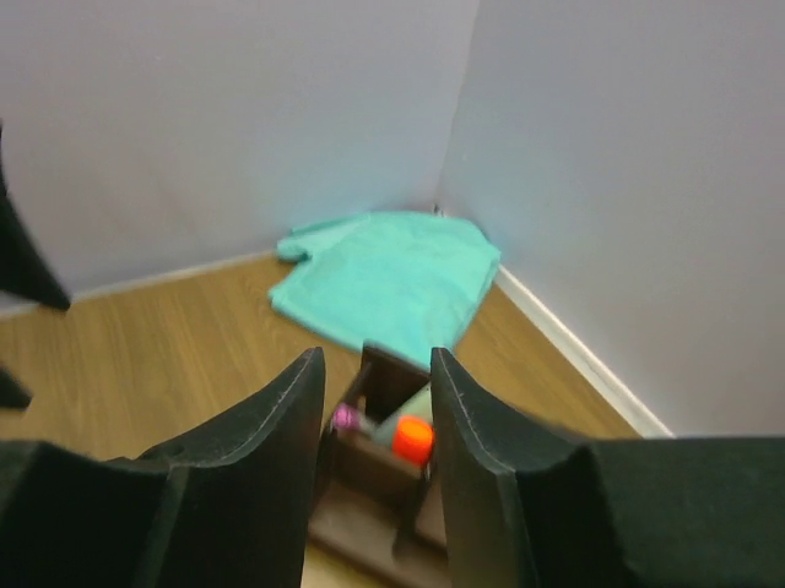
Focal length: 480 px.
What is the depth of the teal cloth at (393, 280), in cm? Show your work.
Real span ≈ 27.7 cm
Edges: (277, 252), (479, 301)
Span in the image = √((479 − 277)² + (301 − 252)²) = 208 px
Distance = focal length × real span ÷ span in the image = 480 × 27.7 ÷ 208 = 63.9 cm
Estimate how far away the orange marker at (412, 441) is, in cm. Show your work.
Real span ≈ 3.1 cm
Edges: (407, 459), (420, 419)
Span in the image = √((420 − 407)² + (459 − 419)²) = 42 px
Distance = focal length × real span ÷ span in the image = 480 × 3.1 ÷ 42 = 35.4 cm
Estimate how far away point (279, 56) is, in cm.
54.0
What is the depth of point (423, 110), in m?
0.70
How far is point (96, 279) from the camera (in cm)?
60.7
